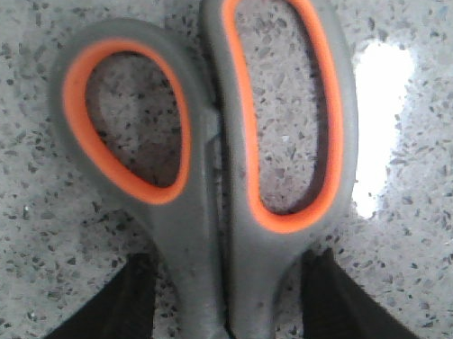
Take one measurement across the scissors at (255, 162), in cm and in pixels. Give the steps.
Physical size ≈ 6.3 cm
Edge pixels: (140, 225), (356, 108)
Size in the image = √((356 - 140)² + (225 - 108)²) = 246 px
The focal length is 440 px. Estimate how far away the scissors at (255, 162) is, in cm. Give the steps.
Depth = focal length × physical size / size in the image = 440 × 6.3 / 246 = 11.3 cm
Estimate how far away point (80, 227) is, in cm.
12.8
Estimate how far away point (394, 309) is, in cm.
12.5
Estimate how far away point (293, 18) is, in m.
0.116
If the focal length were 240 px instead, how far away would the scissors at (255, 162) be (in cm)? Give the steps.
Depth = focal length × physical size / size in the image = 240 × 6.3 / 246 = 6.1 cm
